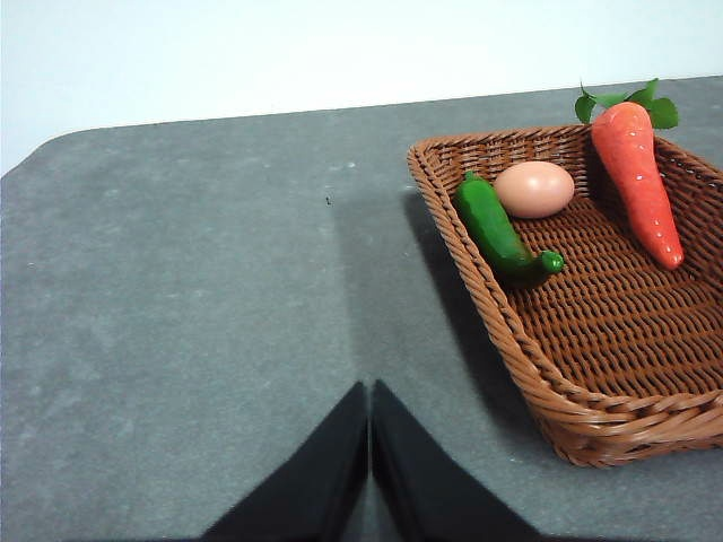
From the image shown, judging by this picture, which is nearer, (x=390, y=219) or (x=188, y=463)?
(x=188, y=463)

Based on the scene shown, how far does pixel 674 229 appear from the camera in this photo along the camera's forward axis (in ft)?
1.123

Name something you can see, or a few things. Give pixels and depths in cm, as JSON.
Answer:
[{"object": "green cucumber", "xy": [495, 225], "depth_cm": 34.3}, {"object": "basket", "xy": [588, 328], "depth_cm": 29.7}, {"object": "carrot", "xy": [638, 181], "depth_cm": 36.0}]

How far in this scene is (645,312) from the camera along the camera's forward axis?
30.5cm

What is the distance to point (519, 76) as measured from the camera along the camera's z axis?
29.15 inches

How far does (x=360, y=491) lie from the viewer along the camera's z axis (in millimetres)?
104

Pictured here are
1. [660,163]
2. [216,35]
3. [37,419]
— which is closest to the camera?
[37,419]

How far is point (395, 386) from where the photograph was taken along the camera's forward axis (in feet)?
0.936

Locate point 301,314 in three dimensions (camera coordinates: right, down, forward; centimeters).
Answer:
(-4.6, 2.9, 34.3)

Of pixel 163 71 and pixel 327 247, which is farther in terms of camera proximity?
pixel 163 71

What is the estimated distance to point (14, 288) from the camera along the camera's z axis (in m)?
0.386

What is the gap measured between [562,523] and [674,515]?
1.89 inches

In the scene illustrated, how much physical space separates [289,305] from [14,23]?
556mm

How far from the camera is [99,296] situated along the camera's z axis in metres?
0.372

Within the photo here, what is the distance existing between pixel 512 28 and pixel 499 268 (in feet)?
1.702

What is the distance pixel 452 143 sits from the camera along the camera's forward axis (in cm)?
41.7

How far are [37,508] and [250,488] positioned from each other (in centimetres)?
9.7

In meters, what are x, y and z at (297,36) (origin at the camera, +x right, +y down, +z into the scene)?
(-0.094, -0.305, 0.667)
